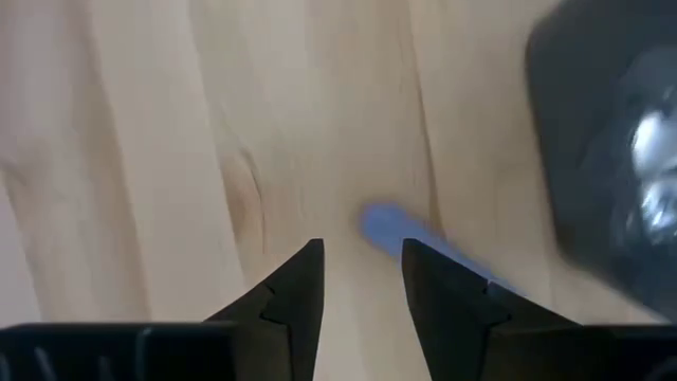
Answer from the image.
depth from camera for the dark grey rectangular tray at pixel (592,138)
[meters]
Close to 0.145 meters.
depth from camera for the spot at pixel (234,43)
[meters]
Close to 0.145 meters.
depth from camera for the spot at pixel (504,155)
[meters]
Close to 0.152 meters.
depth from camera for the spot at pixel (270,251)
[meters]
Close to 0.152 meters.
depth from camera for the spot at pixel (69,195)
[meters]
Close to 0.147 meters.
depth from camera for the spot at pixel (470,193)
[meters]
Close to 0.153 meters.
